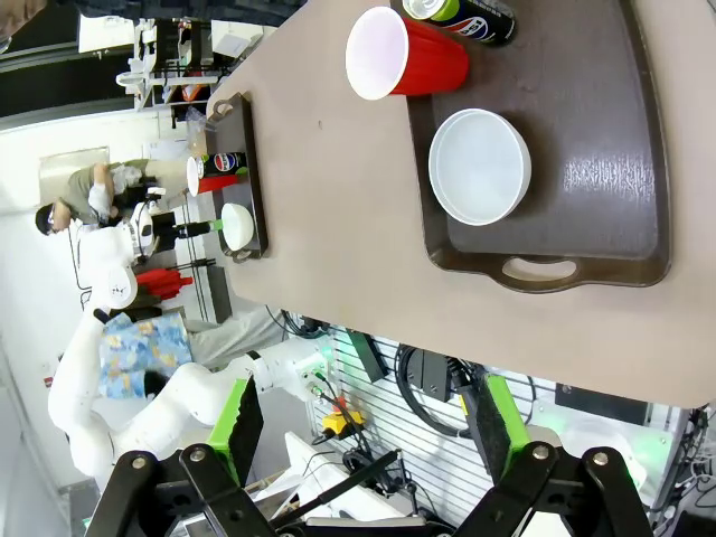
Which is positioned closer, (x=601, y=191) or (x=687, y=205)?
(x=687, y=205)

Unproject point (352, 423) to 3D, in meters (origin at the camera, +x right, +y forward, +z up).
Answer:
(-0.027, 1.000, -0.377)

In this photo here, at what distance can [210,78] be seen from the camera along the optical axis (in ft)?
8.400

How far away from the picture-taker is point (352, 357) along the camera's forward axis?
99.1cm

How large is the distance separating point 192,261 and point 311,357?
325.3 centimetres

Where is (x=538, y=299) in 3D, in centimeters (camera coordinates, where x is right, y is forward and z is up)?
(18.8, 40.8, -2.4)

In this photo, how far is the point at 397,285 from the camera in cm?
58.9

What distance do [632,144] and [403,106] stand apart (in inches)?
11.66

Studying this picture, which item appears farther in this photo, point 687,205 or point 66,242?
point 66,242

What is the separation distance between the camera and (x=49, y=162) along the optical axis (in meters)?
2.960

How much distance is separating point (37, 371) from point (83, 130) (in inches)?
97.72

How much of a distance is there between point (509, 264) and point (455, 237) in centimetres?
8.3

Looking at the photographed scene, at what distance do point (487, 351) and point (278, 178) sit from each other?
545mm

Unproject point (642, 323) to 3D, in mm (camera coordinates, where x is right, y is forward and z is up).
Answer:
(262, 318, -44)

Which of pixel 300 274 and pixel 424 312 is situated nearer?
pixel 424 312

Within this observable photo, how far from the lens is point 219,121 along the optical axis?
97.7 centimetres

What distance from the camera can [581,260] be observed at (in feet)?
1.170

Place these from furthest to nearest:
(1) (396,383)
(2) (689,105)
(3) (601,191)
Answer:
(1) (396,383)
(3) (601,191)
(2) (689,105)

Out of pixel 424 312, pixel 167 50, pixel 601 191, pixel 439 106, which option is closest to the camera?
pixel 601 191

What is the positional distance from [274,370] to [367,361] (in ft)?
0.854

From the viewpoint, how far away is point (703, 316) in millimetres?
266

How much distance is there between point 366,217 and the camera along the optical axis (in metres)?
0.609

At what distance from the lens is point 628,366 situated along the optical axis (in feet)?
1.102
